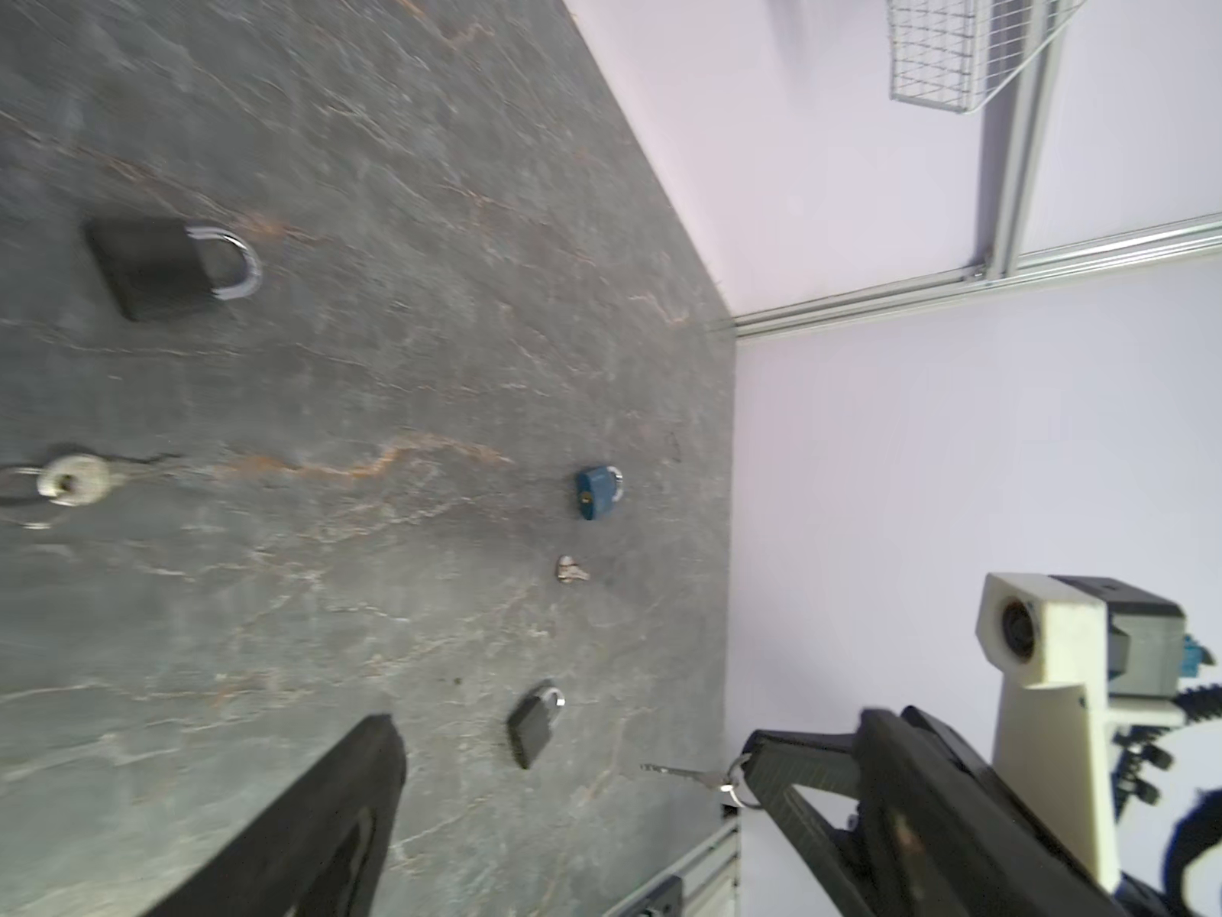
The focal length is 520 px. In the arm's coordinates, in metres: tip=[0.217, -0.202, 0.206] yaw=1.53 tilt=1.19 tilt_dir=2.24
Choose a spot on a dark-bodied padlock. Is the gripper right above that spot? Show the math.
Dark-bodied padlock: at (147, 250)
Spot straight below the gripper: (128, 658)
Error right in the image ≈ -0.017 m, after correcting for the viewing angle (in raw pixels, the point is right of the landing spot)
Error up in the image ≈ 0.134 m
Image right, in the arm's axes = (cos(yaw), sin(yaw)) = (cos(1.53), sin(1.53)) = (0.041, 0.999)
Image up, in the arm's axes = (-sin(yaw), cos(yaw)) = (-0.999, 0.041)
Move = error right × image right + error up × image up = -0.017 × (0.041, 0.999) + 0.134 × (-0.999, 0.041) = (-0.135, -0.011) m
Target = tip + move = (0.217, -0.202) + (-0.135, -0.011) = (0.082, -0.213) m
Distance to move = √((-0.135)² + (-0.011)²) = 0.135 m
Lined up (within 0.02 m)? 0.135 ≥ 0.02, so no
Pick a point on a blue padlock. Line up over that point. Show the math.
Blue padlock: at (600, 482)
Spot straight below the gripper: (128, 658)
Error right in the image ≈ 0.292 m
Error up in the image ≈ 0.091 m
Image right, in the arm's axes = (cos(yaw), sin(yaw)) = (cos(1.53), sin(1.53)) = (0.041, 0.999)
Image up, in the arm's axes = (-sin(yaw), cos(yaw)) = (-0.999, 0.041)
Move = error right × image right + error up × image up = 0.292 × (0.041, 0.999) + 0.091 × (-0.999, 0.041) = (-0.079, 0.295) m
Target = tip + move = (0.217, -0.202) + (-0.079, 0.295) = (0.138, 0.093) m
Distance to move = √((-0.079)² + 0.295²) = 0.305 m
Lined up to begin with (within 0.02 m)? 0.305 ≥ 0.02, so no
